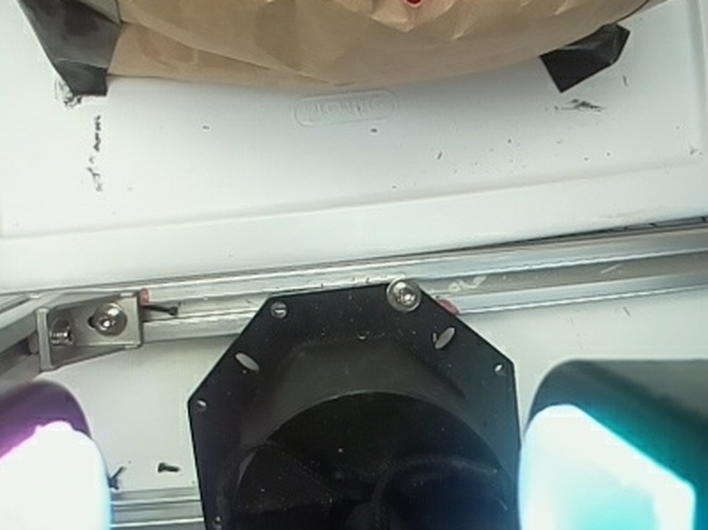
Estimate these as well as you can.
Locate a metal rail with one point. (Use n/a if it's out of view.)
499,273
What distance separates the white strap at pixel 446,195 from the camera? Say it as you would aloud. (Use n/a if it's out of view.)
n/a
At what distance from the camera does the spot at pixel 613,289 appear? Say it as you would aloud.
thirty-one centimetres
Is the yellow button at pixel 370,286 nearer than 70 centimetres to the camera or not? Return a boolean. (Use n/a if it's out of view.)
n/a
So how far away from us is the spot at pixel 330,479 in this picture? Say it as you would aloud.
twenty-two centimetres
